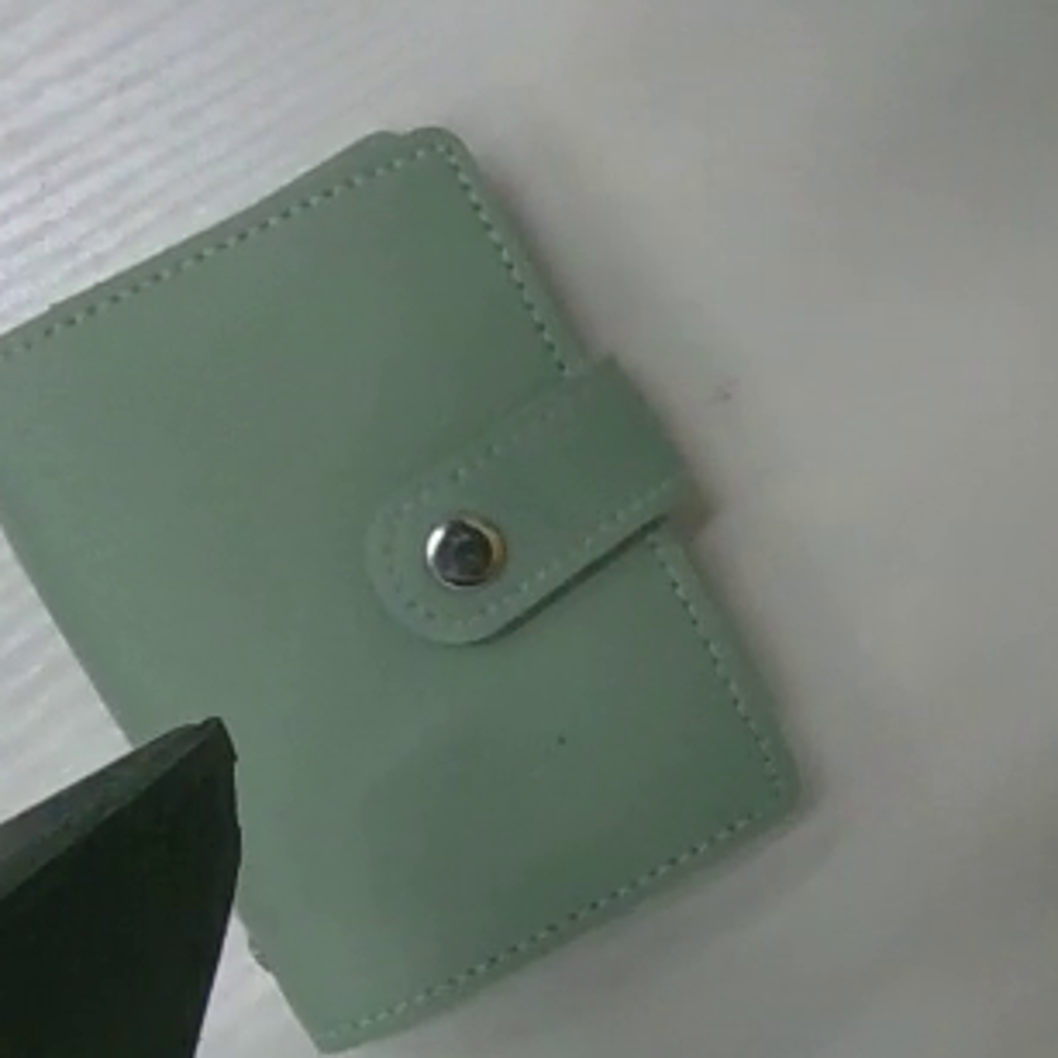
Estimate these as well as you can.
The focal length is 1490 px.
The card holder is at a depth of 0.20 meters.
A gripper closing on the card holder needs an opening of about 0.08 meters.
